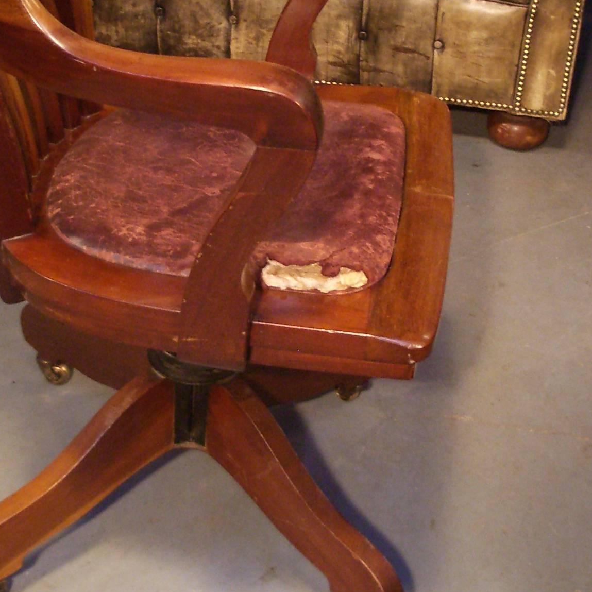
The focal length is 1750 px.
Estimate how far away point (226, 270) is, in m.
1.58
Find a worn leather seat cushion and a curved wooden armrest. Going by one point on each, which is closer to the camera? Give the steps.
Worn leather seat cushion: at (199, 170), depth ≈ 178.2 cm
Curved wooden armrest: at (154, 80), depth ≈ 150.2 cm
Comparison: 150.2 < 178.2
Answer: curved wooden armrest
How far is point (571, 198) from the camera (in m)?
2.70
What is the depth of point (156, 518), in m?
1.97
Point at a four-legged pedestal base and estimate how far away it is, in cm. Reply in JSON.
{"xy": [147, 437], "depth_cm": 189.8}
